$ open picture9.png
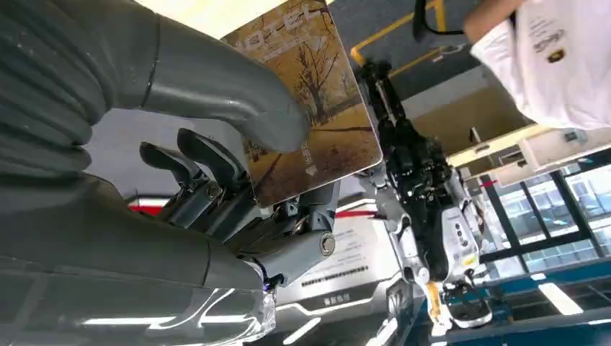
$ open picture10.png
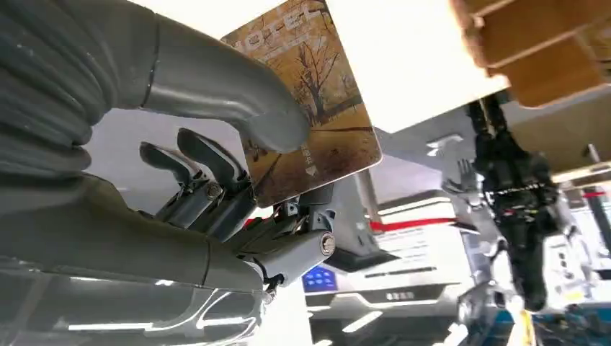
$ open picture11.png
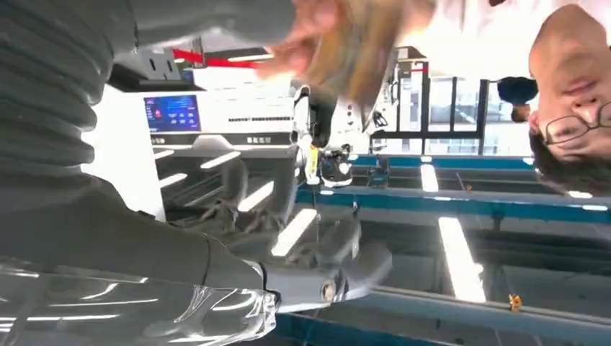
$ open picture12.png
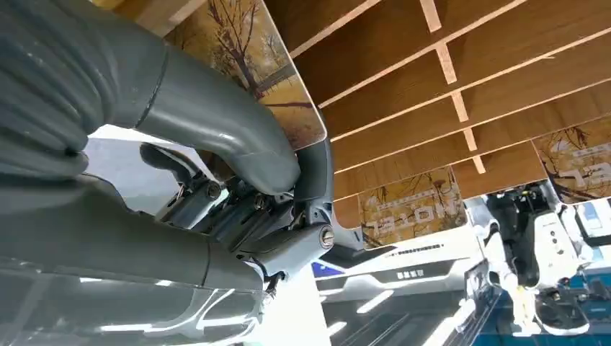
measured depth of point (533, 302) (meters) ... 1.69
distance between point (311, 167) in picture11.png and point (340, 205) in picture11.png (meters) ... 2.72
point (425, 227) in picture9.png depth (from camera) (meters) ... 1.73
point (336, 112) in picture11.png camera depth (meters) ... 1.89
